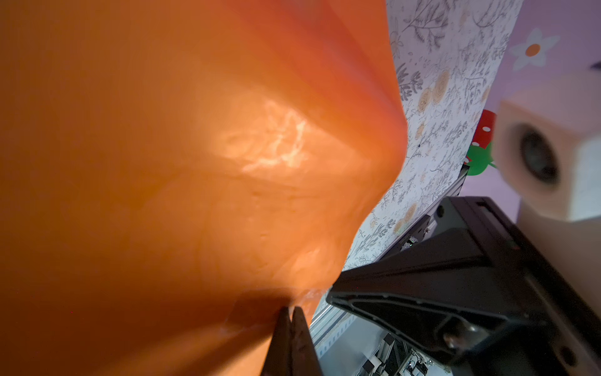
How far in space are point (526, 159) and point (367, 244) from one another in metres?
0.27

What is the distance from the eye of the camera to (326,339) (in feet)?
1.20

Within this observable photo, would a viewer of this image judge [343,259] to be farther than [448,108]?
No

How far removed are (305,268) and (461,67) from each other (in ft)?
1.21

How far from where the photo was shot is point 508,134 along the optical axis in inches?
2.96

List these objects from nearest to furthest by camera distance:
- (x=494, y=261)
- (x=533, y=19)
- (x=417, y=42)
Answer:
(x=494, y=261) < (x=417, y=42) < (x=533, y=19)

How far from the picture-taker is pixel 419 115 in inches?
10.64

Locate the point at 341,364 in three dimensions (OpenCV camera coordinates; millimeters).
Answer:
(123, 382, 513)

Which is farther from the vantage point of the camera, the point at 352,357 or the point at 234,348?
the point at 352,357

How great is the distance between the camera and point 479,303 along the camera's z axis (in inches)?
3.52

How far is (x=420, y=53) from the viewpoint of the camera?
0.719 ft

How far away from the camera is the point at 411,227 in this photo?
1.422ft

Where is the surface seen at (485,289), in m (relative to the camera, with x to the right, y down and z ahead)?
(0.086, 0.038, 0.092)

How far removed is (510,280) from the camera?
0.09 metres

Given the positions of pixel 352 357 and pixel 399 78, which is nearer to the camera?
pixel 399 78

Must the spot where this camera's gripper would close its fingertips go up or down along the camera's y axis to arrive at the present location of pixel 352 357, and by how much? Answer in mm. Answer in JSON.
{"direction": "down", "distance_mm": 343}

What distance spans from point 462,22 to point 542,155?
279mm

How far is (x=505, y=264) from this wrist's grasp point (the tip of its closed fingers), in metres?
0.10

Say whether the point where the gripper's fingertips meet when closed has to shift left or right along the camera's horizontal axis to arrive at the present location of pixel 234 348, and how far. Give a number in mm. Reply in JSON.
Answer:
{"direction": "left", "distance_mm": 21}

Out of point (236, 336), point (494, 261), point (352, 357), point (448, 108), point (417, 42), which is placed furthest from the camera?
point (352, 357)

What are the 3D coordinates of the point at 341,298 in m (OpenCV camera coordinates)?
(0.029, 0.054, 0.120)

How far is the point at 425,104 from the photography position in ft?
0.89

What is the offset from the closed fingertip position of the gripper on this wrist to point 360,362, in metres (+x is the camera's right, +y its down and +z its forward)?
(0.216, 0.430, 0.560)

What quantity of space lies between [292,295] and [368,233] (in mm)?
249

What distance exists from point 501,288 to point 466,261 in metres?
0.01

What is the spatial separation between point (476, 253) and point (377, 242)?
0.26 metres

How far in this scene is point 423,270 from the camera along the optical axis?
0.356 feet
